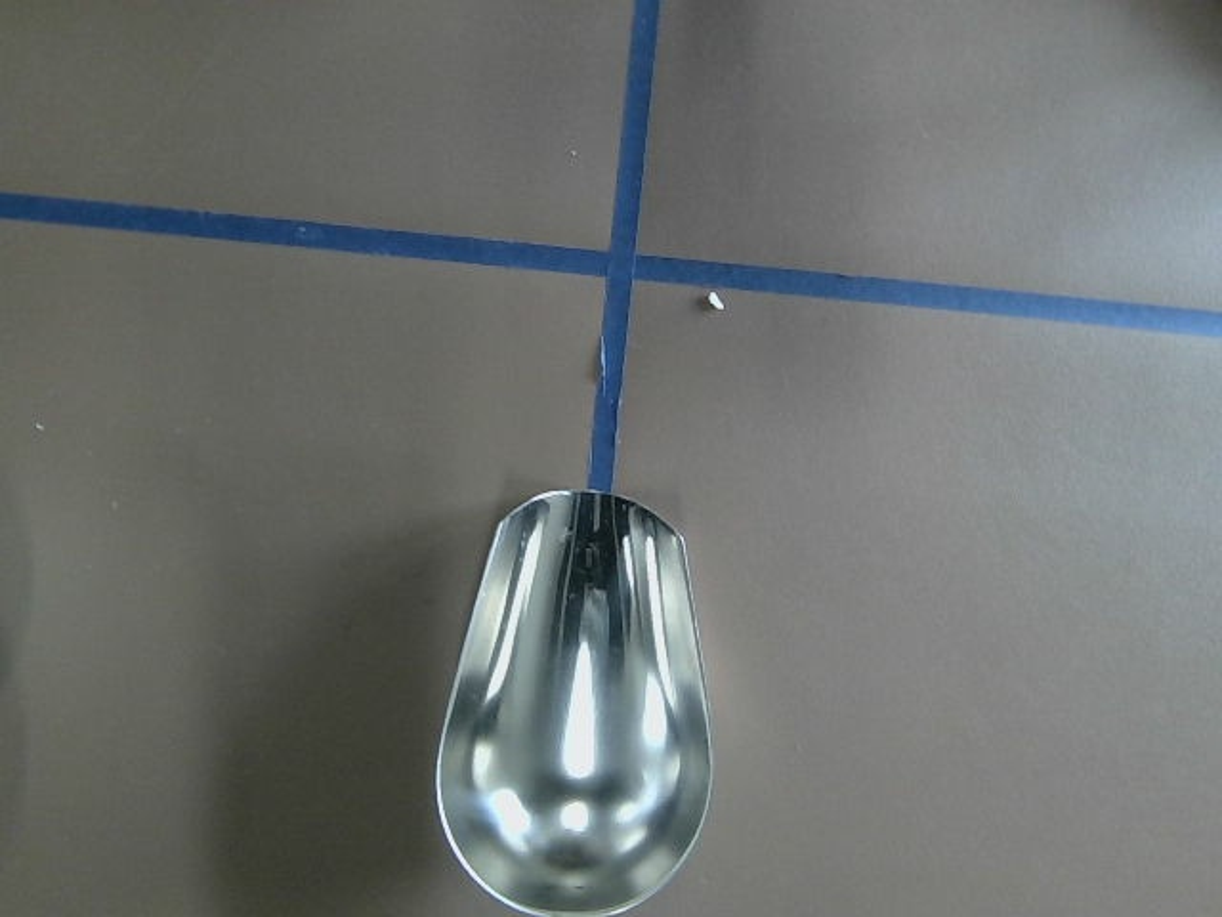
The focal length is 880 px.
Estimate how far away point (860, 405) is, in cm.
34.8
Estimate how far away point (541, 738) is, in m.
0.32
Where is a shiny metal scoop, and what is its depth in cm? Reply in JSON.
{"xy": [575, 763], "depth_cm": 31.7}
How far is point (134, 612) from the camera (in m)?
0.34
